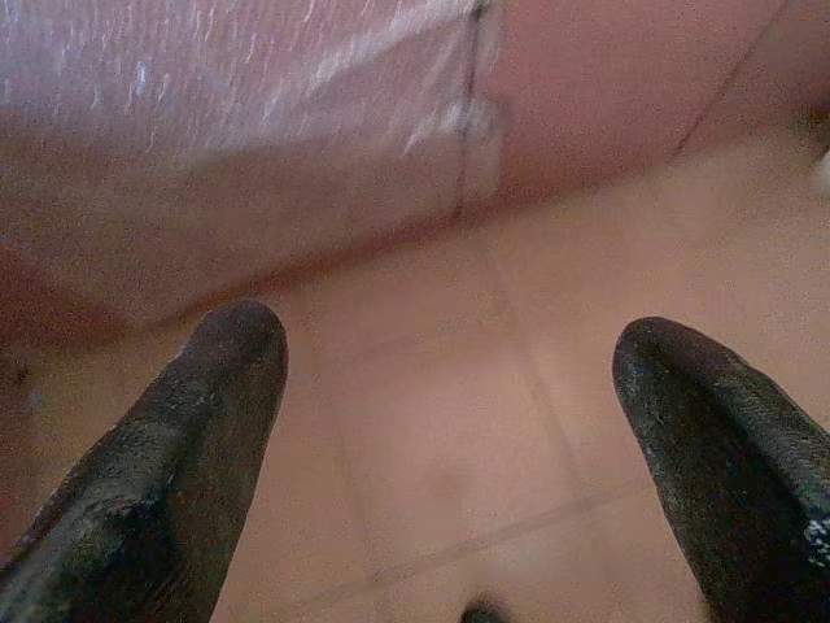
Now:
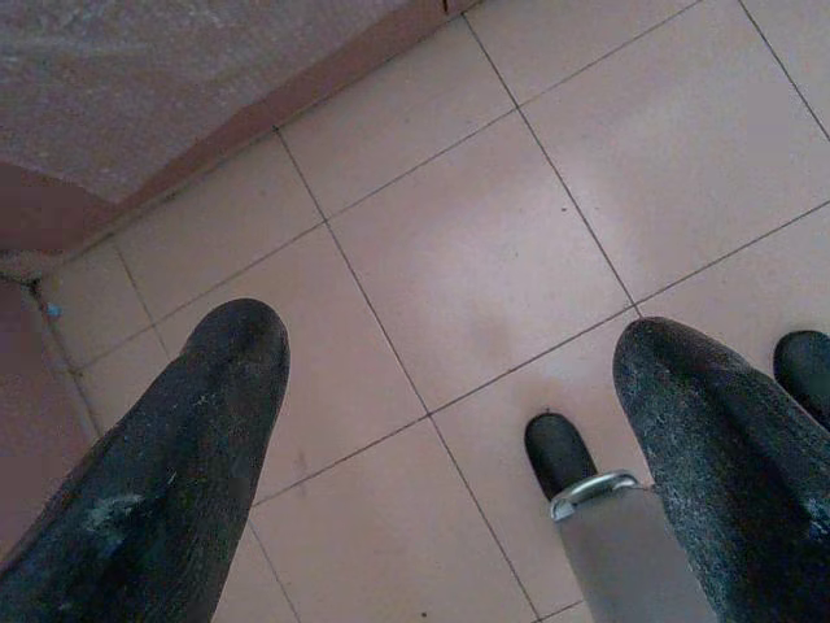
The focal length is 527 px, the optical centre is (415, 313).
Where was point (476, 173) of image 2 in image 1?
[460, 354]
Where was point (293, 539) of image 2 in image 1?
out of view
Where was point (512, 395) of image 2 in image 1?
[463, 570]
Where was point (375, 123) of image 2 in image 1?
[380, 295]
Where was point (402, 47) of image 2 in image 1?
[415, 239]
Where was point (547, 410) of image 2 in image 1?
[494, 592]
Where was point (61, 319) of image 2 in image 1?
[39, 415]
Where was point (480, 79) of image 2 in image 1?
[476, 277]
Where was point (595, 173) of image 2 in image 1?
[563, 373]
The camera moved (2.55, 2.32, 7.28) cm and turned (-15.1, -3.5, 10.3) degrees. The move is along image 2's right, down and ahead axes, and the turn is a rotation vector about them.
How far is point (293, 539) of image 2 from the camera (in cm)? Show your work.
In image 1: out of view, so can't triangulate
Estimated depth ≈ 70.6 cm
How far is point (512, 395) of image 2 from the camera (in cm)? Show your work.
In image 1: (463, 570)
Lens distortion: small
Without the rotation = (463, 570) rotated by (15.1, 3.5, -10.3) degrees = (520, 402)
Shift in x = 520 - 512 = 8 px, too small to triangulate
Estimated depth ≈ 65.8 cm
